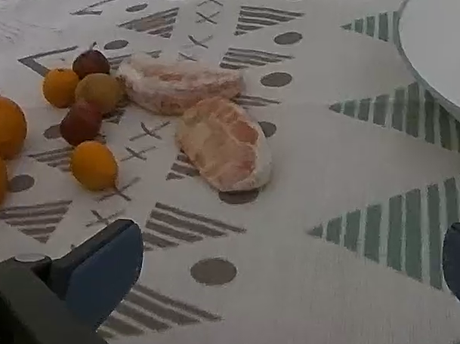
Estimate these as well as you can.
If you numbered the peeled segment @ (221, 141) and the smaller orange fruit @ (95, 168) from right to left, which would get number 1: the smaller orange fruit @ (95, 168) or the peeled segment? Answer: the peeled segment
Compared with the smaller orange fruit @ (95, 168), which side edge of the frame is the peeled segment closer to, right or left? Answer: right
